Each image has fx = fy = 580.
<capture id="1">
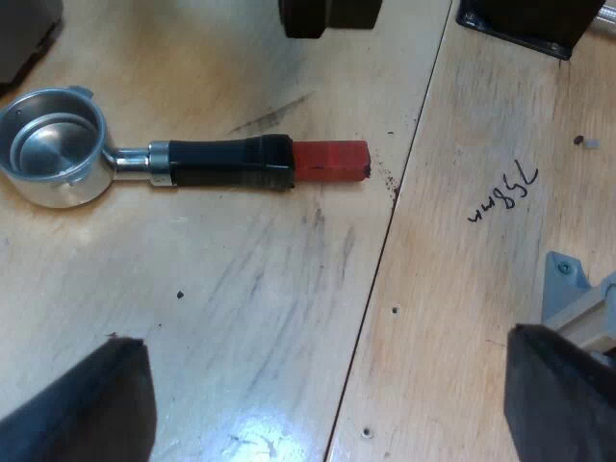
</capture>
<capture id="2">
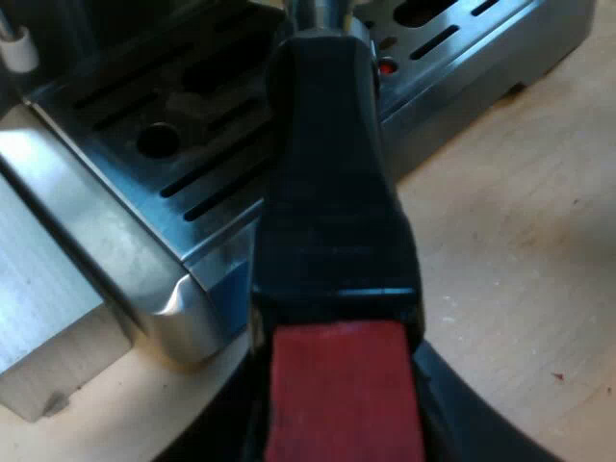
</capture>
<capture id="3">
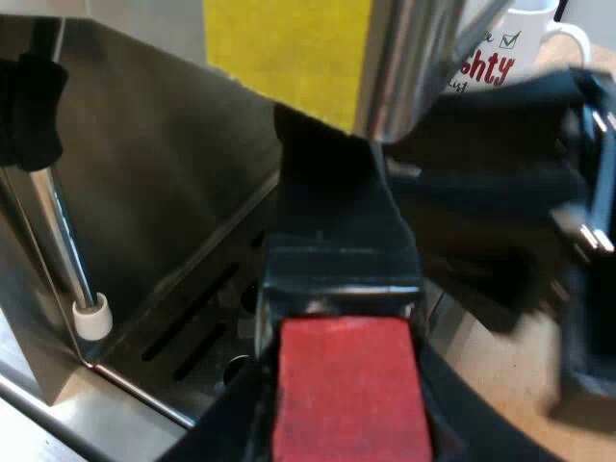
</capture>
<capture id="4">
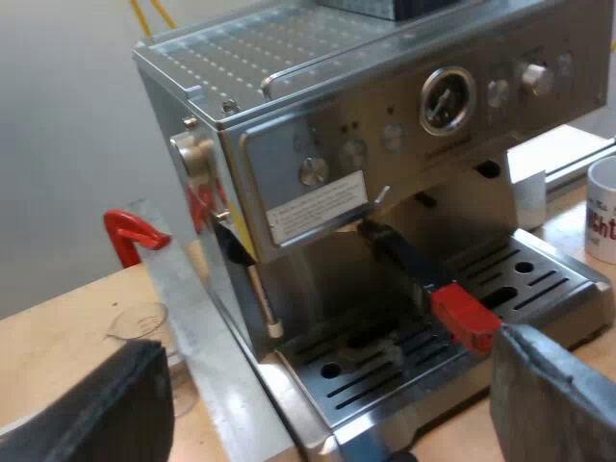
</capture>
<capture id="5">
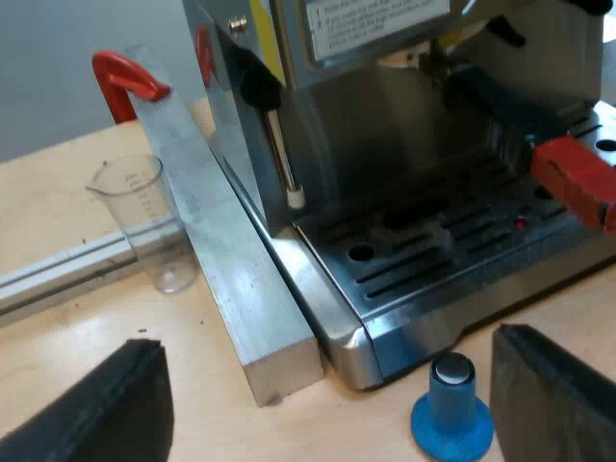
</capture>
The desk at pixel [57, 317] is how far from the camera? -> 50.0 cm.
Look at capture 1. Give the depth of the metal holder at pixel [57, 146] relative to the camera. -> 33.4 cm.
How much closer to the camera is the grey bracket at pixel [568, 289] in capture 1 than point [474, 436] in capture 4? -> 14.6 cm.
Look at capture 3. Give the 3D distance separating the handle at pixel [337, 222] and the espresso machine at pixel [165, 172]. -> 15.9 cm.
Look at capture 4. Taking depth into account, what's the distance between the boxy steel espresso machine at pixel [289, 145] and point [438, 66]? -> 11.2 cm.
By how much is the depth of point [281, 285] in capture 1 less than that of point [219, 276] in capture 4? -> 23.6 cm.
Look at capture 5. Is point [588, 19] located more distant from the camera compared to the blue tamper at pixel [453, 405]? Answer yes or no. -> Yes.
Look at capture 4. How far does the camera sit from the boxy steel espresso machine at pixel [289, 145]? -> 34.5 cm.
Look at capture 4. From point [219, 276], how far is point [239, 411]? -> 13.2 cm.
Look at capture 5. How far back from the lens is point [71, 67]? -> 94.2 cm.
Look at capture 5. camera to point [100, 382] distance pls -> 9.6 cm.
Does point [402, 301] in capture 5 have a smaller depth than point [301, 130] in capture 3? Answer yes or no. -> No.
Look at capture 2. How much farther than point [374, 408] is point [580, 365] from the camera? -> 19.9 cm.
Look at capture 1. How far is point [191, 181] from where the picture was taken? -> 34.4 cm.
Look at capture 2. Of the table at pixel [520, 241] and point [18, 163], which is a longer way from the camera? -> The table at pixel [520, 241].
